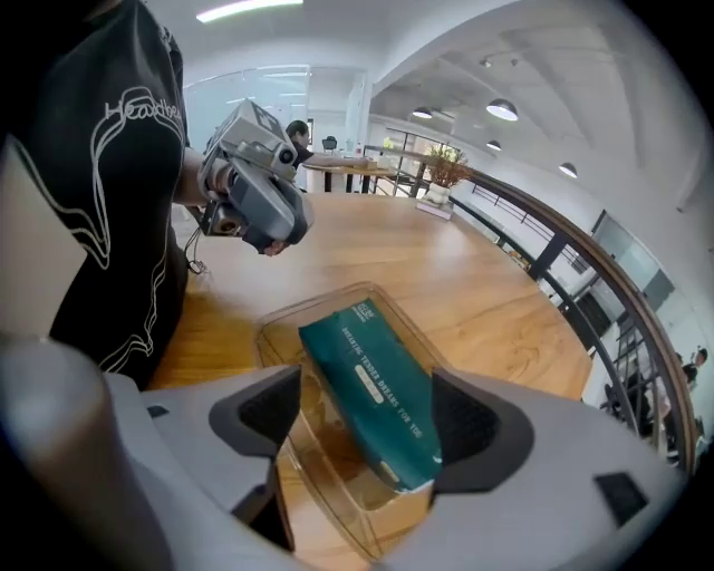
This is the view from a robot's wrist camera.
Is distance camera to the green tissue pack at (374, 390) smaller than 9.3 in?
Yep.
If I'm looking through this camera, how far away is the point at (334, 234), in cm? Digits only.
46.4
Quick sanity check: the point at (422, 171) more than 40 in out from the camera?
Yep.
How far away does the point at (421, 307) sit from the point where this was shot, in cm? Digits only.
30.8
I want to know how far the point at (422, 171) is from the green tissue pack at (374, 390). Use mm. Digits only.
2017
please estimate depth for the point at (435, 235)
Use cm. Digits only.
54.6
